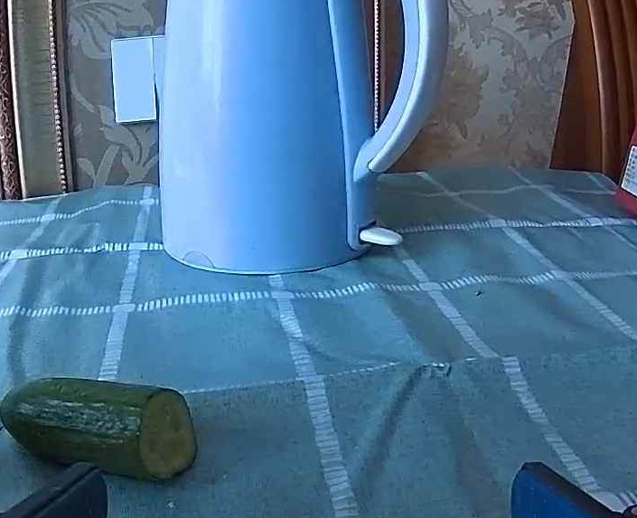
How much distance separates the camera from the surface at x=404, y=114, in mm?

~389 mm

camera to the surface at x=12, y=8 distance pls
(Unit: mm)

~612 mm

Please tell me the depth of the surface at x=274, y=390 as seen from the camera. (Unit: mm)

~278 mm

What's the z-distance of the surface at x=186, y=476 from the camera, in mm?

~233 mm

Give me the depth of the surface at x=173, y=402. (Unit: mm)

~233 mm

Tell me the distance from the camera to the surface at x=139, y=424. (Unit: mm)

~216 mm

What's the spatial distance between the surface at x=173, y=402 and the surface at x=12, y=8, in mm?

~556 mm

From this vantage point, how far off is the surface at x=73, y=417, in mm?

~224 mm

